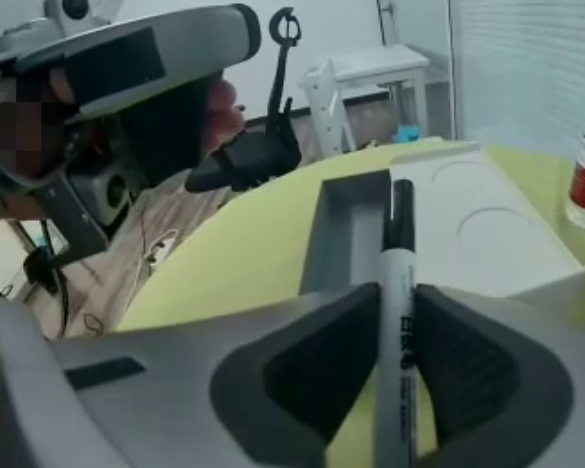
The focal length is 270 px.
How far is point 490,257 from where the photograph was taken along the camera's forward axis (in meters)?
0.20

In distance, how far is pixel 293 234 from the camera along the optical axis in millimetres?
452

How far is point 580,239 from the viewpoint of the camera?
222mm

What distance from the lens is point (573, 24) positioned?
0.673 ft

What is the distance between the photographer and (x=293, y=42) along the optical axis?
1111 mm

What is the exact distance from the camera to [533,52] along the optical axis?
34.7cm

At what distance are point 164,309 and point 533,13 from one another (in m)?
0.90

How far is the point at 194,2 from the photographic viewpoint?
92.39 inches

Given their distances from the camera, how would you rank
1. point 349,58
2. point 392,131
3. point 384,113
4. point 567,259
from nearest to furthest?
point 567,259
point 349,58
point 392,131
point 384,113

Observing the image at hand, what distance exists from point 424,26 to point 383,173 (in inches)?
45.98

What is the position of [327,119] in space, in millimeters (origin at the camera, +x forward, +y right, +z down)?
(735, 88, -326)

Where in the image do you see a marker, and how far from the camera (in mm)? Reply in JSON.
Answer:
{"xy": [388, 363], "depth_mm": 104}

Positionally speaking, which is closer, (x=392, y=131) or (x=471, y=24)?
(x=471, y=24)

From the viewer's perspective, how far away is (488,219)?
0.23 metres

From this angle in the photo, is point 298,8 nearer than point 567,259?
No

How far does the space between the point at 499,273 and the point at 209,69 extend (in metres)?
0.24

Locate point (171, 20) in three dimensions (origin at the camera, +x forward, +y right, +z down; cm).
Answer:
(8.7, -5.3, -7.5)

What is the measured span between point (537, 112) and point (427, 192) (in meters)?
0.49
